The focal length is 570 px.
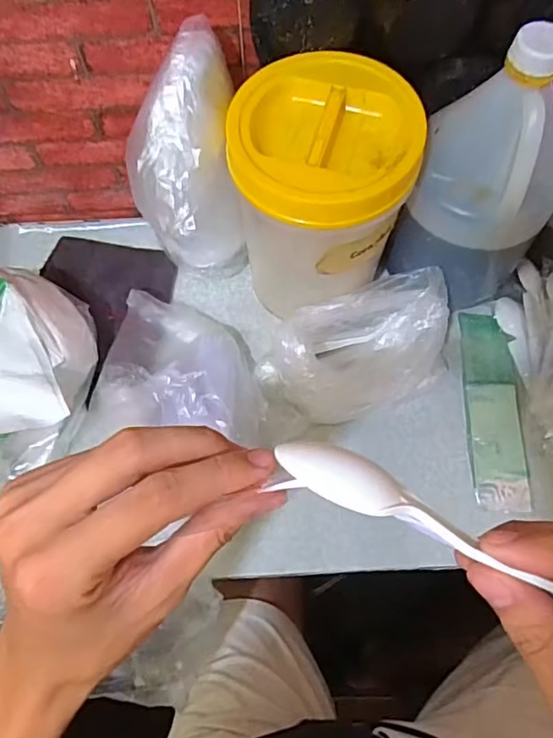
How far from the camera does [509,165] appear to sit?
0.48 meters

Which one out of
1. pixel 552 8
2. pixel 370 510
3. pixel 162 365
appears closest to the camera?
pixel 370 510

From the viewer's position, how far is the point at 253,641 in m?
0.59

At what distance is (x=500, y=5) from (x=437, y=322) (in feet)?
0.90

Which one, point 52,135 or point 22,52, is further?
point 52,135

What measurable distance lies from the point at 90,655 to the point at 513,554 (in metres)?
0.17

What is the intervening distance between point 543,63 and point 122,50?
1.172 feet

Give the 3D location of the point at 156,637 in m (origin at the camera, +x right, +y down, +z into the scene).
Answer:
(-0.107, 0.240, 0.508)

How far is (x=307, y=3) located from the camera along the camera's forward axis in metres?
0.47

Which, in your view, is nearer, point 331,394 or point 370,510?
point 370,510

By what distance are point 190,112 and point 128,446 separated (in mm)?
352

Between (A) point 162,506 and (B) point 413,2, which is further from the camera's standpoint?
(B) point 413,2

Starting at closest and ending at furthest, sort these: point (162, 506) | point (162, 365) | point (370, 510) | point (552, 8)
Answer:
1. point (370, 510)
2. point (162, 506)
3. point (552, 8)
4. point (162, 365)

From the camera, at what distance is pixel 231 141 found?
471mm

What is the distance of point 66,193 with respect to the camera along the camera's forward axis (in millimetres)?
680

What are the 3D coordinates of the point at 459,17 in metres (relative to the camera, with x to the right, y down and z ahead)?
(0.157, -0.301, 0.487)

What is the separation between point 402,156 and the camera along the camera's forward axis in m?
0.46

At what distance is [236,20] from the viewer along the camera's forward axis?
0.50 m

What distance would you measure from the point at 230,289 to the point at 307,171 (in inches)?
9.40

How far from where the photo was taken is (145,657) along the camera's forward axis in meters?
0.51

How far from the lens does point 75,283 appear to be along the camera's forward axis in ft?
2.17

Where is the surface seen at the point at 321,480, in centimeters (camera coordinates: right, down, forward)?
(1.5, 3.8, 19.2)

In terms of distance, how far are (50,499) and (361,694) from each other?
0.96 metres
